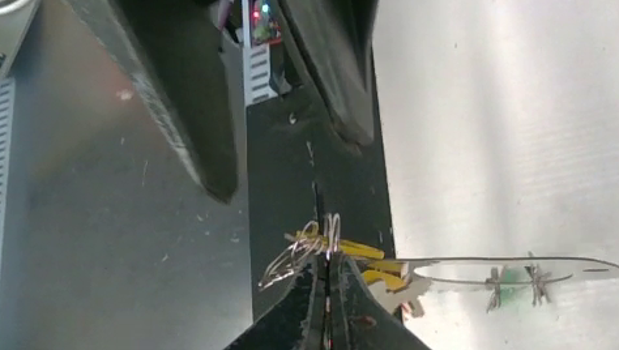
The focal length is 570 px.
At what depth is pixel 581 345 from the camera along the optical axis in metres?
0.342

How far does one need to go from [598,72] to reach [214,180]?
328 mm

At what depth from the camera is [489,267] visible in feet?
1.251

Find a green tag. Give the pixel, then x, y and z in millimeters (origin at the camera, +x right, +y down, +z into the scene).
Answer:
(512, 285), at (137, 75, 371)

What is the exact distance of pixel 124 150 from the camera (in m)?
0.582

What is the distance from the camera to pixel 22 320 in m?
0.595

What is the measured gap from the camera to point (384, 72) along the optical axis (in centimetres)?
45.9

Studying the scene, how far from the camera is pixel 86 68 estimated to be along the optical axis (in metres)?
0.645

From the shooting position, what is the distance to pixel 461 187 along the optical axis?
405 mm

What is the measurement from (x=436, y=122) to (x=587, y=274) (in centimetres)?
15.2

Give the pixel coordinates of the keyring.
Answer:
(563, 267)

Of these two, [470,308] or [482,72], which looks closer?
[470,308]

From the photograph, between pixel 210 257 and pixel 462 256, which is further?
pixel 210 257

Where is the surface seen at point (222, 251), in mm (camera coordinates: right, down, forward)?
(-75, 67, 492)

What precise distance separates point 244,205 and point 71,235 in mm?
217

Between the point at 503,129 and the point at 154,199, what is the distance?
326mm

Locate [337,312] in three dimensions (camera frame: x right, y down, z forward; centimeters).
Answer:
(0.5, 2.5, 10.1)

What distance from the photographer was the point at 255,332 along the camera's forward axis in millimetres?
92

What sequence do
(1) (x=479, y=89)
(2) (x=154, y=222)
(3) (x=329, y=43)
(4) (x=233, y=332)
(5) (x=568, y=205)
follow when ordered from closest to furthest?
(3) (x=329, y=43)
(5) (x=568, y=205)
(1) (x=479, y=89)
(4) (x=233, y=332)
(2) (x=154, y=222)
